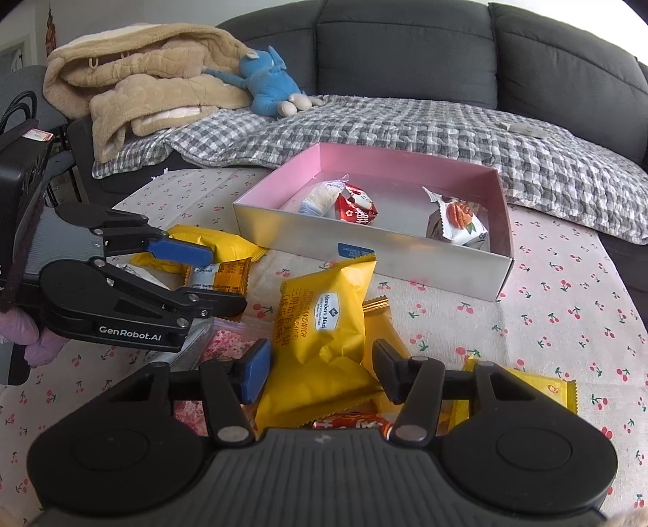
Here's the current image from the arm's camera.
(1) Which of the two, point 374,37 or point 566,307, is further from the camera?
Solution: point 374,37
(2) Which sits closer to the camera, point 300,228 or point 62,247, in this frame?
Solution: point 62,247
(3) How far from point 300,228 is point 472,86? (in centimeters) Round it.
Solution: 78
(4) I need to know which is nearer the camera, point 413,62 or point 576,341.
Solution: point 576,341
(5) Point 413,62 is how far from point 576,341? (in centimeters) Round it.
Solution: 84
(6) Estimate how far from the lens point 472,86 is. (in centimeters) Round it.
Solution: 65
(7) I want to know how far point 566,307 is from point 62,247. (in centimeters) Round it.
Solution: 38
